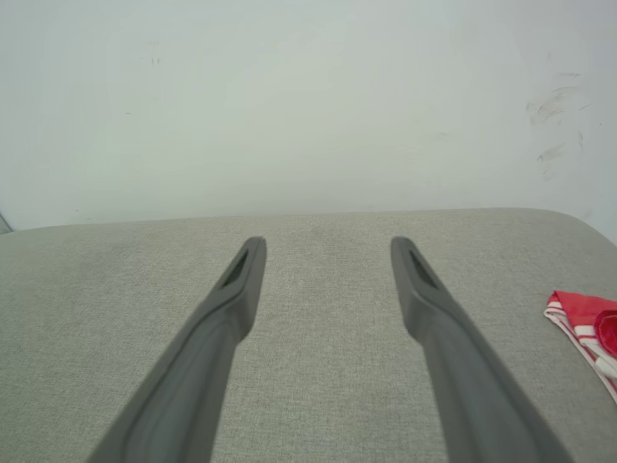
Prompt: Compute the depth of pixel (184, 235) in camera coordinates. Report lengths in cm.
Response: The z-distance from the camera to pixel (184, 235) is 50.5 cm.

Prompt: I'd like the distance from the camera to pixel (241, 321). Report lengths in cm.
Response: The z-distance from the camera to pixel (241, 321) is 8.4 cm.

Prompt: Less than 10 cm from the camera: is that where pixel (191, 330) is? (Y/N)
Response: Y

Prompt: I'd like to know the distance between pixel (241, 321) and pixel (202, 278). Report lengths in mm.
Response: The distance separating pixel (241, 321) and pixel (202, 278) is roughly 331 mm.

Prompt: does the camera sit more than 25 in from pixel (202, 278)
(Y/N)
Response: N

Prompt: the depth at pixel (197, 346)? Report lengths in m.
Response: Pixel (197, 346) lies at roughly 0.070 m from the camera.

